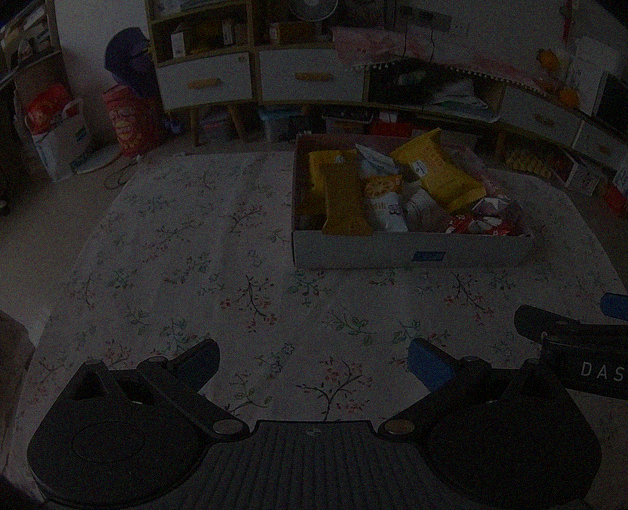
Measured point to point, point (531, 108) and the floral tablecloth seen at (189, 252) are 1293 millimetres apart.
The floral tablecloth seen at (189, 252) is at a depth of 291 millimetres.
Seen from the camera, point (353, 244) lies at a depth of 245 millimetres.
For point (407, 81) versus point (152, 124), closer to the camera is point (407, 81).
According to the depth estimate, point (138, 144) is 1053 millimetres from the camera.
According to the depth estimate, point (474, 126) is 947 millimetres from the camera.
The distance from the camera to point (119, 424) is 49 millimetres.
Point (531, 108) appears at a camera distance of 801 millimetres.
